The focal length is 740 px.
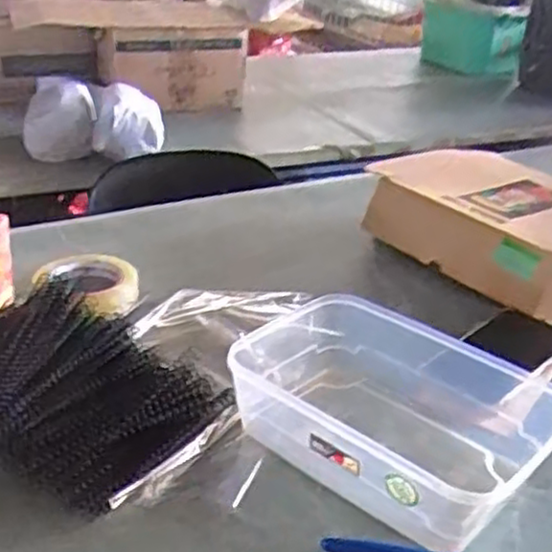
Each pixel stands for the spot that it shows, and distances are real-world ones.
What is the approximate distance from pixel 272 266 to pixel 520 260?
0.314 m

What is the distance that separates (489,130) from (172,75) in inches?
35.15

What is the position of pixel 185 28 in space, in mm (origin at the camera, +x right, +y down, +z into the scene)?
(-220, -596, 1831)

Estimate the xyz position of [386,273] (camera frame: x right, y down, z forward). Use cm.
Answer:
(13.7, -0.2, 92.5)

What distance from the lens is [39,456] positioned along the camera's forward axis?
523 millimetres

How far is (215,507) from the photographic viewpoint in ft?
1.712

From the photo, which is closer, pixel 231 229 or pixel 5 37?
pixel 231 229

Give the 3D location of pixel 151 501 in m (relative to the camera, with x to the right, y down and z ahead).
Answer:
(-0.092, 0.166, 0.530)

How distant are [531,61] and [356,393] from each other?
7.222 feet

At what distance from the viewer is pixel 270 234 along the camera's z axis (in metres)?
1.011

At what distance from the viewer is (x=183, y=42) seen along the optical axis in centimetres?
181.7

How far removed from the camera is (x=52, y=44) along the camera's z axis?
2.005 m

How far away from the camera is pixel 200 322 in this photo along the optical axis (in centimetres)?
73.4

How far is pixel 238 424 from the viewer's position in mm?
607

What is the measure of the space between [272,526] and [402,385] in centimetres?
19.9

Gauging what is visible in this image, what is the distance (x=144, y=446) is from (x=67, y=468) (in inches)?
2.27

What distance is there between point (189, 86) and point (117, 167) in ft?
1.887

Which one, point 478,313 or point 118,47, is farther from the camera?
point 118,47

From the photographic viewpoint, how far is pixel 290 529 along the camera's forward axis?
0.504 meters

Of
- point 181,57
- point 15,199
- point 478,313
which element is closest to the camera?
point 478,313

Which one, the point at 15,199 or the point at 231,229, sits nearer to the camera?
the point at 231,229

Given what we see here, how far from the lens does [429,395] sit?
64.6 cm

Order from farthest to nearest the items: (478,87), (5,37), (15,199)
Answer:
(478,87) > (5,37) > (15,199)
